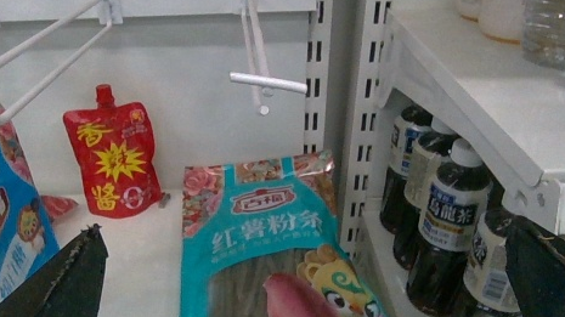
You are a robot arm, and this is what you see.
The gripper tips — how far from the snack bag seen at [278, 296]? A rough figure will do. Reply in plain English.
The gap from the gripper tips to the snack bag seen at [278, 296] is around 36 cm.
